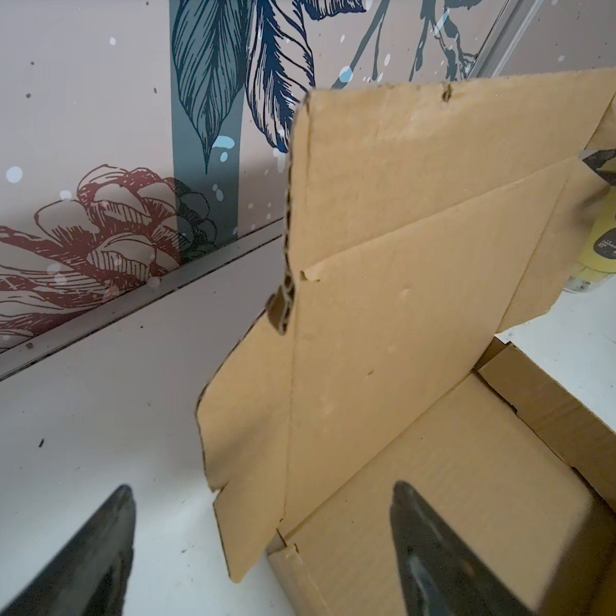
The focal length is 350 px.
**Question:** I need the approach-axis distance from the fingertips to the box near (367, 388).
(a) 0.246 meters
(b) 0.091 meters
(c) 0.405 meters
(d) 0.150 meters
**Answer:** (b)

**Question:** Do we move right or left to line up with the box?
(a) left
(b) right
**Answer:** (b)

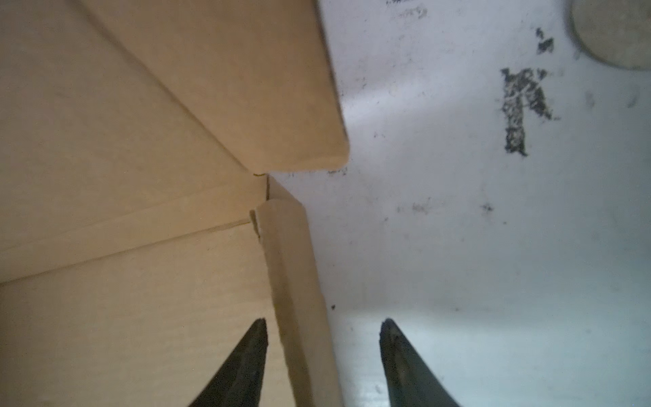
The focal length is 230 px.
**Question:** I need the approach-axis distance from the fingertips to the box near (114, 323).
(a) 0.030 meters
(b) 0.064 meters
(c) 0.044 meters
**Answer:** (c)

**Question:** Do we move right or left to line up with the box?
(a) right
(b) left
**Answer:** (b)

